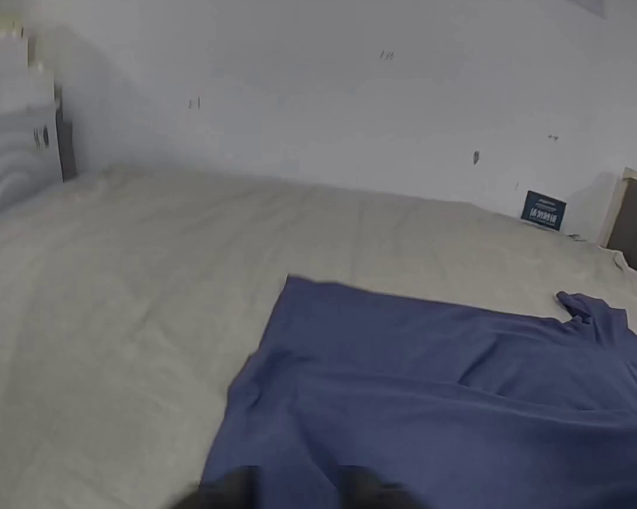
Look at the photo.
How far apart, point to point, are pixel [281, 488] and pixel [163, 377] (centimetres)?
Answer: 14.9 centimeters.
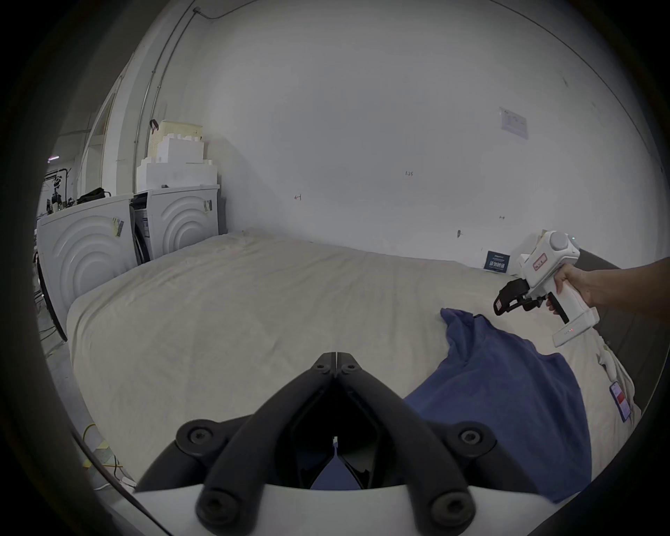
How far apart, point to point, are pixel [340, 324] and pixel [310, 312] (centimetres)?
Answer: 8.3 centimeters.
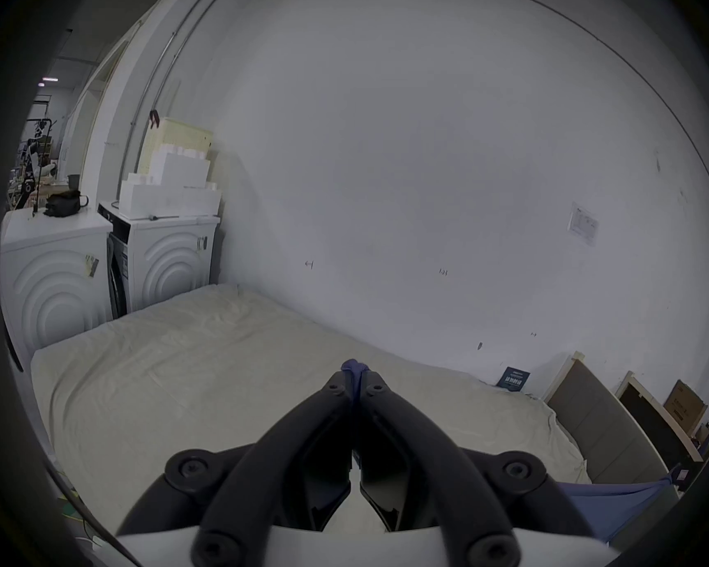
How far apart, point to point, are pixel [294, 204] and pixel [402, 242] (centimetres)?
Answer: 58.7 centimeters.
